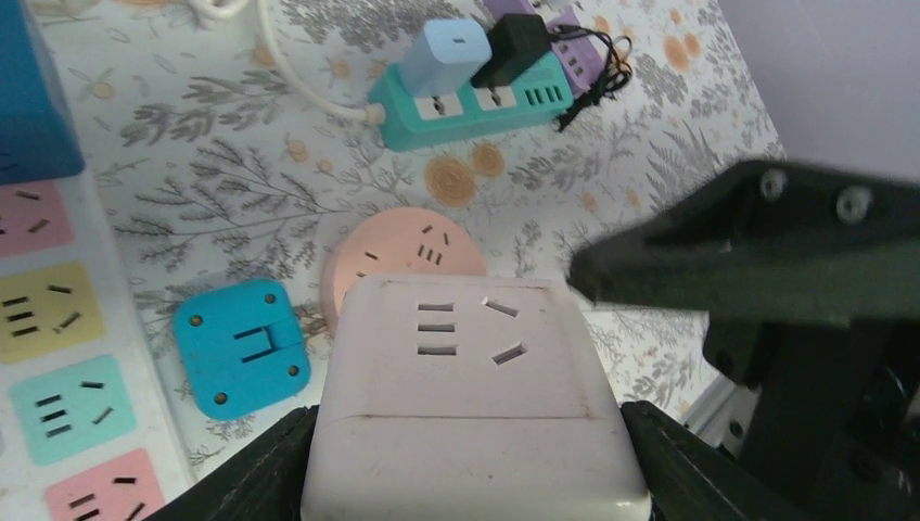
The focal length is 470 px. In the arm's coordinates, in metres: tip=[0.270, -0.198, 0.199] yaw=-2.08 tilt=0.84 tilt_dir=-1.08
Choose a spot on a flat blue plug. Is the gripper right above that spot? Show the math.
Flat blue plug: pixel (240, 346)
Going straight down, the gripper lands at: (471, 429)
Error right in the image ≈ -0.030 m
Error up in the image ≈ 0.027 m
Image right, in the arm's axes = (cos(yaw), sin(yaw)) = (cos(-2.08), sin(-2.08)) = (-0.487, -0.873)
Image up, in the arm's axes = (-sin(yaw), cos(yaw)) = (0.873, -0.487)
Move = error right × image right + error up × image up = -0.030 × (-0.487, -0.873) + 0.027 × (0.873, -0.487) = (0.038, 0.013) m
Target = tip + move = (0.270, -0.198) + (0.038, 0.013) = (0.308, -0.185) m
Length of the move = √(0.038² + 0.013²) = 0.040 m
Lined up (within 0.02 m)? 0.040 ≥ 0.02, so no
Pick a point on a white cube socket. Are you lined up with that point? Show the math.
White cube socket: pixel (467, 369)
Going straight down, the gripper lands at: (471, 429)
Error right in the image ≈ -0.005 m
Error up in the image ≈ 0.012 m
Image right, in the arm's axes = (cos(yaw), sin(yaw)) = (cos(-2.08), sin(-2.08)) = (-0.487, -0.873)
Image up, in the arm's axes = (-sin(yaw), cos(yaw)) = (0.873, -0.487)
Move = error right × image right + error up × image up = -0.005 × (-0.487, -0.873) + 0.012 × (0.873, -0.487) = (0.013, -0.001) m
Target = tip + move = (0.270, -0.198) + (0.013, -0.001) = (0.283, -0.199) m
Length of the move = √(0.013² + (-0.001)²) = 0.013 m
Lined up (within 0.02 m)? 0.013 < 0.02, so yes
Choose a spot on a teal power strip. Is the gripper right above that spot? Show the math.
Teal power strip: pixel (476, 109)
Going straight down, the gripper lands at: (471, 429)
Error right in the image ≈ 0.102 m
Error up in the image ≈ 0.190 m
Image right, in the arm's axes = (cos(yaw), sin(yaw)) = (cos(-2.08), sin(-2.08)) = (-0.487, -0.873)
Image up, in the arm's axes = (-sin(yaw), cos(yaw)) = (0.873, -0.487)
Move = error right × image right + error up × image up = 0.102 × (-0.487, -0.873) + 0.190 × (0.873, -0.487) = (0.116, -0.182) m
Target = tip + move = (0.270, -0.198) + (0.116, -0.182) = (0.386, -0.380) m
Length of the move = √(0.116² + (-0.182)²) = 0.216 m
Lined up (within 0.02 m)? 0.216 ≥ 0.02, so no
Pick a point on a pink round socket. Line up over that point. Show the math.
Pink round socket: pixel (401, 250)
Going straight down, the gripper lands at: (471, 429)
Error right in the image ≈ 0.050 m (as if seen from straight overhead; perspective puts the point's pixel left of the landing spot)
Error up in the image ≈ 0.084 m
Image right, in the arm's axes = (cos(yaw), sin(yaw)) = (cos(-2.08), sin(-2.08)) = (-0.487, -0.873)
Image up, in the arm's axes = (-sin(yaw), cos(yaw)) = (0.873, -0.487)
Move = error right × image right + error up × image up = 0.050 × (-0.487, -0.873) + 0.084 × (0.873, -0.487) = (0.049, -0.085) m
Target = tip + move = (0.270, -0.198) + (0.049, -0.085) = (0.319, -0.283) m
Length of the move = √(0.049² + (-0.085)²) = 0.098 m
Lined up to begin with (within 0.02 m)? 0.098 ≥ 0.02, so no
